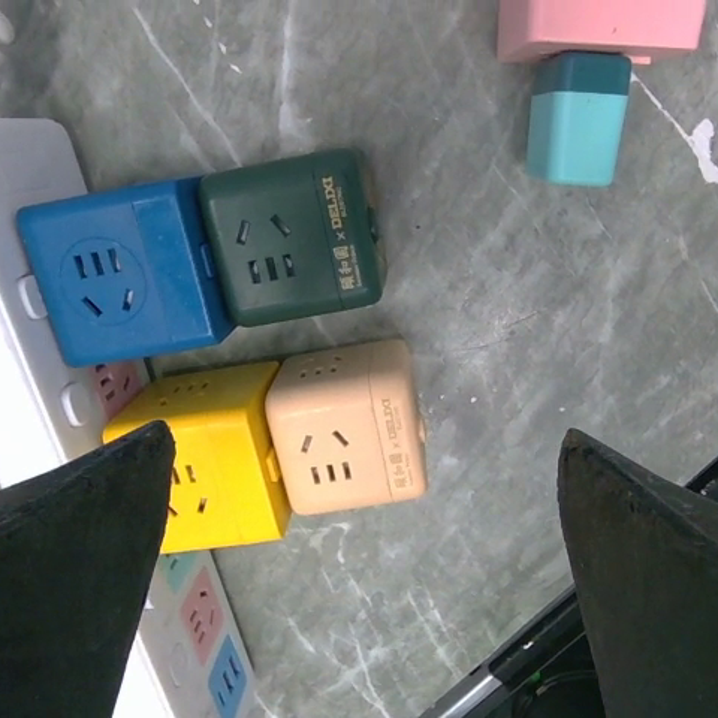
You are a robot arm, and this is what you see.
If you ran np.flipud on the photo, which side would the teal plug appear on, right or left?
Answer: right
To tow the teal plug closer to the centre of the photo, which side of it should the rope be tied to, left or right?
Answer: left
